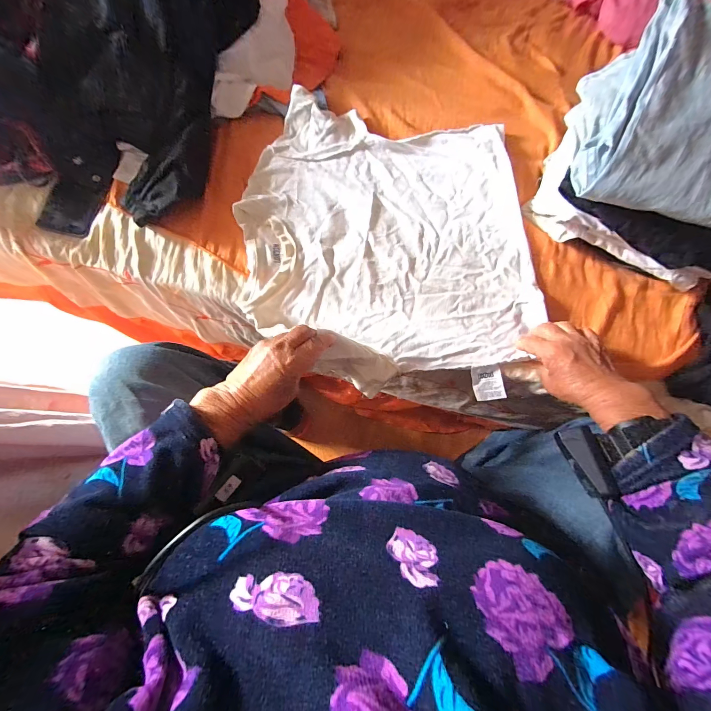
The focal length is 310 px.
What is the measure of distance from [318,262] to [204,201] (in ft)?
0.684

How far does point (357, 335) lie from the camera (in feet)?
1.470

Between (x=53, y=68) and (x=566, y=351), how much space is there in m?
0.807

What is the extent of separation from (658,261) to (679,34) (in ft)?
0.812

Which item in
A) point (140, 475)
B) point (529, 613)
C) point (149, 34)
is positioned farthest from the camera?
point (149, 34)

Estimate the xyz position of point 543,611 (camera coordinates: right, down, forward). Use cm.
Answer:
(11.1, 15.0, 18.5)

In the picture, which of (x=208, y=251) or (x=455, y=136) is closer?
(x=208, y=251)

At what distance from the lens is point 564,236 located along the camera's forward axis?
18.24 inches

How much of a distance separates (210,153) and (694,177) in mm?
664

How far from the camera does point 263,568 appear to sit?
0.196m

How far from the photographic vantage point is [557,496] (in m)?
0.353

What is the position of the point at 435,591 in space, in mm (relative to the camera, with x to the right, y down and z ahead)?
(47, 138, 183)

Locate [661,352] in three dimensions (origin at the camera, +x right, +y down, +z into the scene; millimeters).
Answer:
(432, -4, 443)

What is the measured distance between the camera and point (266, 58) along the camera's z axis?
0.540 m

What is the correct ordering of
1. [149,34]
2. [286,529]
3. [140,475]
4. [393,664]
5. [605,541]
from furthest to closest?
[149,34] → [605,541] → [140,475] → [286,529] → [393,664]

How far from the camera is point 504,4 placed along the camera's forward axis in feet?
2.069

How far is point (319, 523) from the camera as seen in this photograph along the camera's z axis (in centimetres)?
23.0

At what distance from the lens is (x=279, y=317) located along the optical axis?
456 millimetres

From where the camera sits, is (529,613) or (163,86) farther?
(163,86)

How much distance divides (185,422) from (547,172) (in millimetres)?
614

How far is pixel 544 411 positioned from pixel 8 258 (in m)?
0.868

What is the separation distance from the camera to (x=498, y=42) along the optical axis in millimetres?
583

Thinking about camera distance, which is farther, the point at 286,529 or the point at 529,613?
the point at 286,529
